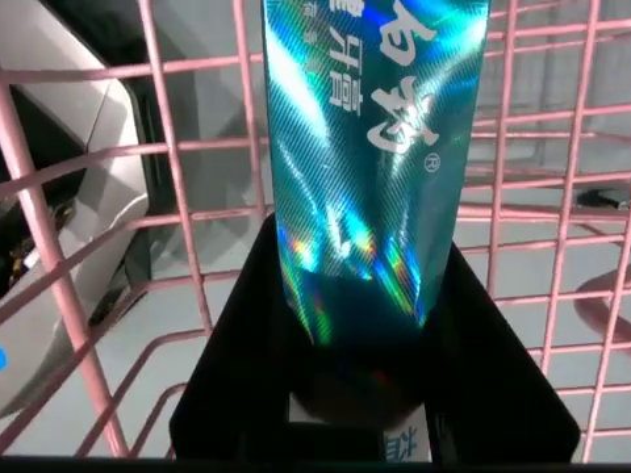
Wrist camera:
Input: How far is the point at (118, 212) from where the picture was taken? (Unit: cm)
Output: 56.0 centimeters
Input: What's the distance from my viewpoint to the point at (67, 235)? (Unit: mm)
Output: 574 millimeters
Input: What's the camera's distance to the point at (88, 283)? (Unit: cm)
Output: 61.9 centimeters
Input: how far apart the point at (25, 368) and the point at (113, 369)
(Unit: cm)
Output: 27.7 centimeters
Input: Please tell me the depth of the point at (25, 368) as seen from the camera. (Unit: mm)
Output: 658 millimeters
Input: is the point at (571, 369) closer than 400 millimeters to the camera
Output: no
